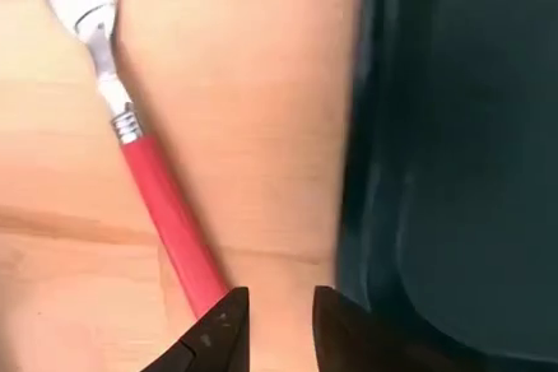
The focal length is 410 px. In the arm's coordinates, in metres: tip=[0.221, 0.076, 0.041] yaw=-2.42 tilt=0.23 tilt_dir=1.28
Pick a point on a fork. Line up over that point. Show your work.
Fork: pixel (158, 191)
Spot straight below the gripper: (297, 228)
Gap right in the image ≈ -0.049 m
Gap up in the image ≈ 0.014 m
Image right, in the arm's axes = (cos(yaw), sin(yaw)) = (cos(-2.42), sin(-2.42)) = (-0.751, -0.661)
Image up, in the arm's axes = (-sin(yaw), cos(yaw)) = (0.661, -0.751)
Move = gap right * image right + gap up * image up = -0.049 * (-0.751, -0.661) + 0.014 * (0.661, -0.751) = (0.046, 0.022) m
Target = tip + move = (0.221, 0.076) + (0.046, 0.022) = (0.267, 0.098) m
Length of the move = sqrt(0.046^2 + 0.022^2) = 0.051 m
Lined up to begin with (within 0.02 m)? 0.051 >= 0.02, so no
